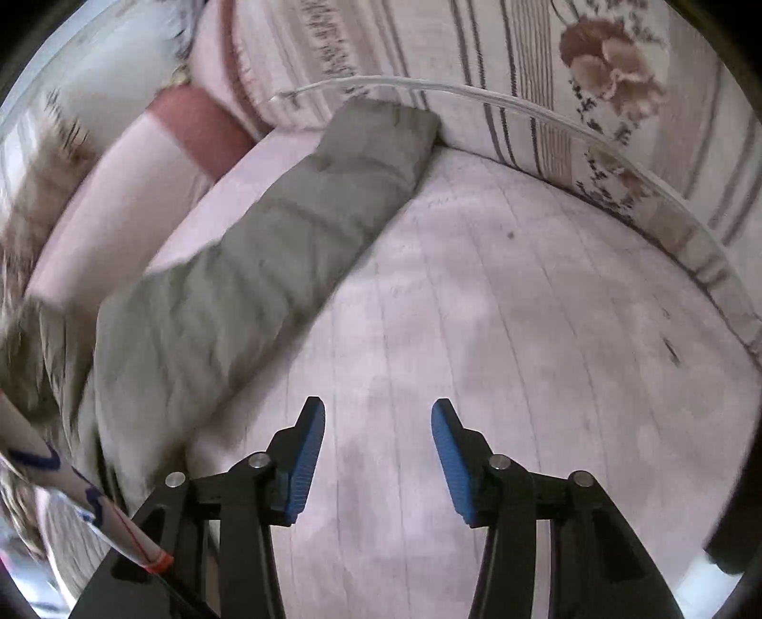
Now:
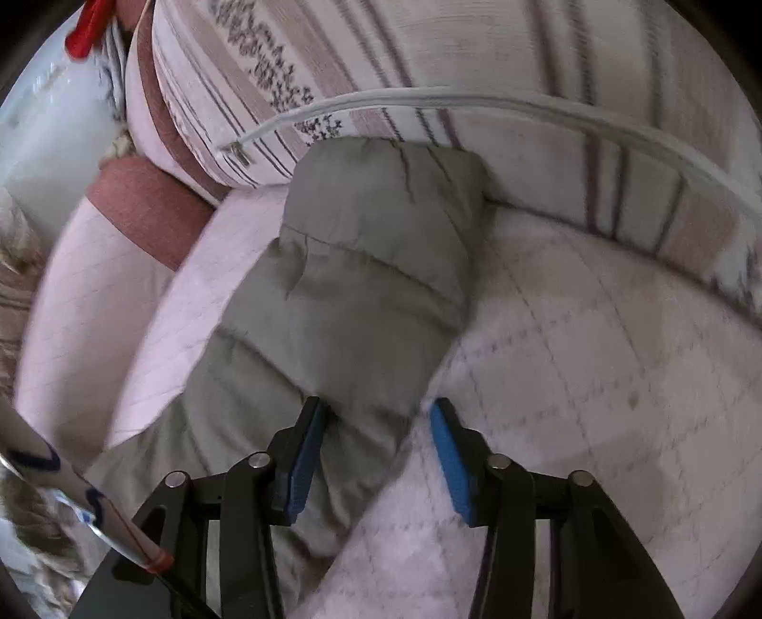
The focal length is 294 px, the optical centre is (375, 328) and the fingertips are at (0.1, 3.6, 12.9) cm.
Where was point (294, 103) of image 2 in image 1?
[341, 74]
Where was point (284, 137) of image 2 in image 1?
[327, 95]
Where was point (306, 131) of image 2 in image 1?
[345, 93]
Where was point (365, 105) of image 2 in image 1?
[383, 83]
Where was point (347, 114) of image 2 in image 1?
[373, 87]
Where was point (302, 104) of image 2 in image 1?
[346, 76]
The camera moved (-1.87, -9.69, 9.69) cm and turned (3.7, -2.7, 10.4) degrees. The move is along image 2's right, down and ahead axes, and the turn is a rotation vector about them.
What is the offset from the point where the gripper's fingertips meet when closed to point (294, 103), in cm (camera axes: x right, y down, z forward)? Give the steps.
In image 1: (341, 74)
Lens distortion: too large to triangulate
Estimated depth ≈ 16.1 cm
Right of the camera ≈ -5.9 cm
Down from the camera ≈ -16.4 cm
Offset = (right, down, depth) − fingertips = (-5.9, -16.4, 16.1) − (0.1, 3.6, 12.9) = (-6.0, -20.0, 3.2) cm
If I closed now, would that point be between the fingertips? no
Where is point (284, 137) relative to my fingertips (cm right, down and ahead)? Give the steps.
In image 1: (327, 95)
Lens distortion: too large to triangulate
Estimated depth ≈ 20.2 cm
Right of the camera ≈ -7.7 cm
Down from the camera ≈ -16.2 cm
Offset = (right, down, depth) − fingertips = (-7.7, -16.2, 20.2) − (0.1, 3.6, 12.9) = (-7.8, -19.8, 7.3) cm
If I closed now, would that point be between the fingertips? no
